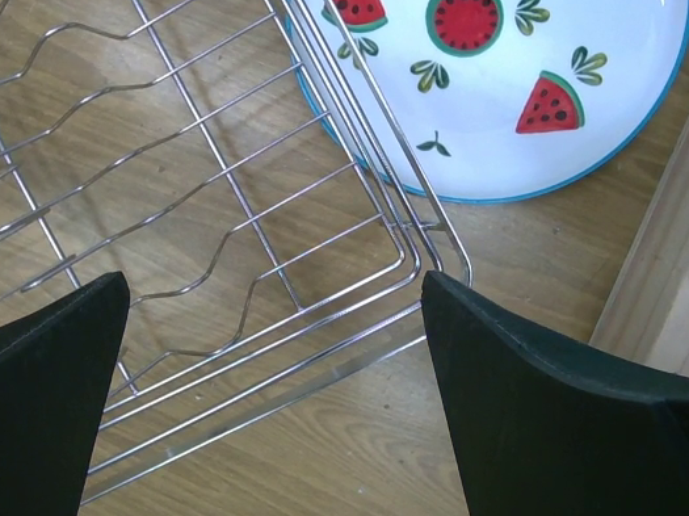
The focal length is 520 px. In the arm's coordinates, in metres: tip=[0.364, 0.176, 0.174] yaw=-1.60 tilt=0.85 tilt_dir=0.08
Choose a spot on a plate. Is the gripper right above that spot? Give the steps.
Plate: at (500, 30)
Where the gripper would land: (313, 241)
Gap right in the image ≈ 0.104 m
Gap up in the image ≈ 0.117 m
Image right, in the arm's axes = (cos(yaw), sin(yaw)) = (cos(-1.60), sin(-1.60)) = (-0.029, -1.000)
Image up, in the arm's axes = (-sin(yaw), cos(yaw)) = (1.000, -0.029)
Move = gap right × image right + gap up × image up = 0.104 × (-0.029, -1.000) + 0.117 × (1.000, -0.029) = (0.114, -0.107) m
New position = tip + move = (0.364, 0.176) + (0.114, -0.107) = (0.478, 0.069) m
Length of the move = √(0.114² + (-0.107)²) = 0.156 m
Lined up (within 0.02 m)? 0.156 ≥ 0.02, so no
